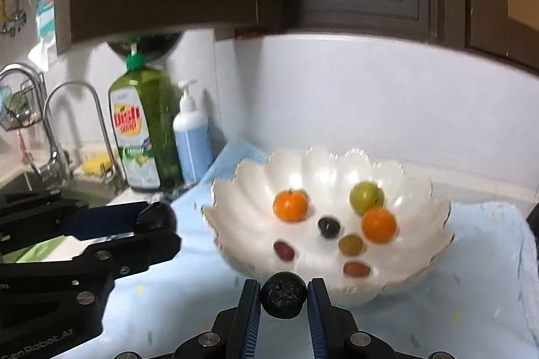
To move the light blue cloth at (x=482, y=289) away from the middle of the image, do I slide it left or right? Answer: right
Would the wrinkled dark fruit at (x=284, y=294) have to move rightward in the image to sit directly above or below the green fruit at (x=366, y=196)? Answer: yes
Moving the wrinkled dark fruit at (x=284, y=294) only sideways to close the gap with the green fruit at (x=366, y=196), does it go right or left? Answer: right
